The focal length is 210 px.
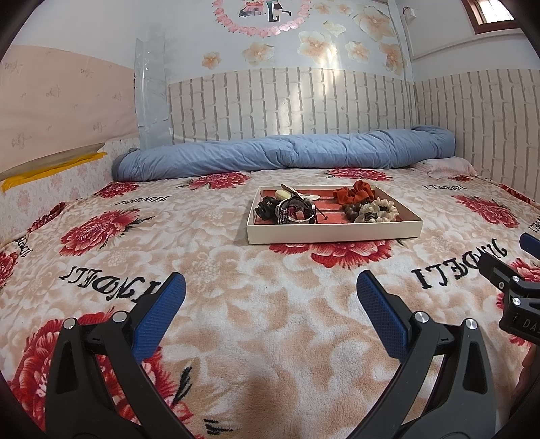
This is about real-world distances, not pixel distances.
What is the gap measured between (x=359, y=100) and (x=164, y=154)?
127.6cm

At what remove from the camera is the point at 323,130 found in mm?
1280

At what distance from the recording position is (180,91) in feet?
3.798

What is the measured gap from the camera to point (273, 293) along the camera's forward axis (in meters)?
0.235

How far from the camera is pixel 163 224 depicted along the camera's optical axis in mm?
430

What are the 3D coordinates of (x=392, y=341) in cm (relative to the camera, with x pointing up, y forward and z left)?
(-4.9, 6.0, -4.8)

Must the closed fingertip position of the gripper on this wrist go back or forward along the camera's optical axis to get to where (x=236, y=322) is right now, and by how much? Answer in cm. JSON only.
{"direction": "forward", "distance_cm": 6.3}

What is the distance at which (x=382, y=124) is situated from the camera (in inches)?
49.04

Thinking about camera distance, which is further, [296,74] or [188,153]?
[296,74]

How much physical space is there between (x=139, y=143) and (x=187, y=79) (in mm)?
550

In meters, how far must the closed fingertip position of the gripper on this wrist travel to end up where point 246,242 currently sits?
0.223

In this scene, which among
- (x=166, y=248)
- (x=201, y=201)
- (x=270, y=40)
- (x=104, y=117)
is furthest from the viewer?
(x=270, y=40)

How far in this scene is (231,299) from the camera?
226mm

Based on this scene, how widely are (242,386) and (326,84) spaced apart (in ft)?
4.899

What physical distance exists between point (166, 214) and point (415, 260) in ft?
1.779

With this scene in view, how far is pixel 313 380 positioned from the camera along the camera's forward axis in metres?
0.125

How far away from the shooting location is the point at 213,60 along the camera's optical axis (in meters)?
1.083

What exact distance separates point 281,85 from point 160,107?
0.853 meters

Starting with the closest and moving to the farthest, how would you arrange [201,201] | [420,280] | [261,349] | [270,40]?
[261,349] < [420,280] < [201,201] < [270,40]

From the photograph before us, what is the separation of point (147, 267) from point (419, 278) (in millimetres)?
398

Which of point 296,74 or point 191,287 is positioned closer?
point 191,287

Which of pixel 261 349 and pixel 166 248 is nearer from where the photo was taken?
pixel 261 349

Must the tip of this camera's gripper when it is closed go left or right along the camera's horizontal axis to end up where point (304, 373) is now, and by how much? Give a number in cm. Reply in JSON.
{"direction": "right", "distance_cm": 2.8}

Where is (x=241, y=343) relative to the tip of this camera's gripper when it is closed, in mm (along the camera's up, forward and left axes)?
(-86, 37, 27)

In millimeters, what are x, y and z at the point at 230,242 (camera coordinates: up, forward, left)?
(-48, 351, 67)

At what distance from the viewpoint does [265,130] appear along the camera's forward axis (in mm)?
1283

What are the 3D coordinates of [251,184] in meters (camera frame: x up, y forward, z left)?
(0.104, 0.716, 0.064)
